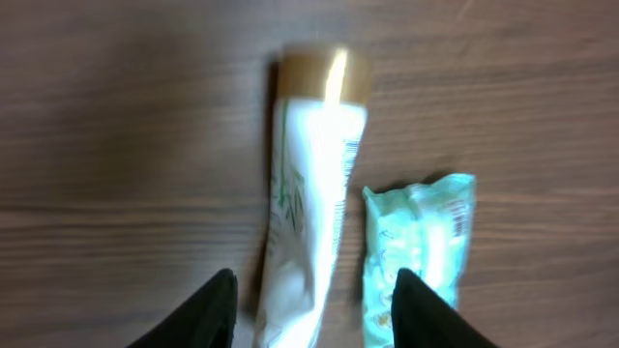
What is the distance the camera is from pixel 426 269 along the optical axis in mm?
207

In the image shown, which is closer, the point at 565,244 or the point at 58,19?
the point at 58,19

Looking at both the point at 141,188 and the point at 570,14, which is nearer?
the point at 141,188

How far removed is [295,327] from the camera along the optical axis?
0.563 feet

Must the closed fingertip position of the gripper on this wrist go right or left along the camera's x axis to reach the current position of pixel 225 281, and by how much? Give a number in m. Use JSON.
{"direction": "left", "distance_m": 0.022}

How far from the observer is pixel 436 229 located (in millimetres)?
202

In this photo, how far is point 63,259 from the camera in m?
0.179

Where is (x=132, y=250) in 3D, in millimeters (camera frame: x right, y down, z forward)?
(-108, 46, 188)

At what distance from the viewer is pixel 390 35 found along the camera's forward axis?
0.647 ft

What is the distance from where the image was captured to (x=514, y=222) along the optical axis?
0.266m

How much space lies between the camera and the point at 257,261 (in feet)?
0.693

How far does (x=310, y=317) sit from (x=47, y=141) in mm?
167

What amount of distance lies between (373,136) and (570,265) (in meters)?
0.252

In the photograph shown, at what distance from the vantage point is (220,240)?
20.1 centimetres

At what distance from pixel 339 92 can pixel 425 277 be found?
0.138 meters

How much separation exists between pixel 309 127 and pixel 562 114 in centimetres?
22.9

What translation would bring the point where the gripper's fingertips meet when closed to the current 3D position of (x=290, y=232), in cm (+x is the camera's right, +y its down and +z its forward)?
(-1.0, -0.2, 7.7)

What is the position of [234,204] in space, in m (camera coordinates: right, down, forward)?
(-0.048, 0.019, 0.197)

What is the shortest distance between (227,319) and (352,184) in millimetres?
144

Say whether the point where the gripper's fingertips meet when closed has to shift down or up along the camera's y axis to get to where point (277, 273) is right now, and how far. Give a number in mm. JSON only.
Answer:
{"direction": "down", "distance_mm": 22}

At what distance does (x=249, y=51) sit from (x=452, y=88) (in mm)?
140

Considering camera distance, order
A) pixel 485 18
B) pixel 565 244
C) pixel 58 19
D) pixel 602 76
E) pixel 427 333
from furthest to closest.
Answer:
pixel 565 244
pixel 602 76
pixel 485 18
pixel 58 19
pixel 427 333

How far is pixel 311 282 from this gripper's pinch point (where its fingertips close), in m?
0.074

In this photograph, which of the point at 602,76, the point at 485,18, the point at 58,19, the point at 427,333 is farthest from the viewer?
the point at 602,76

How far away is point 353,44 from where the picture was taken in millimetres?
193

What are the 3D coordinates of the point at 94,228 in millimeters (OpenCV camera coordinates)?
(-125, 31, 179)
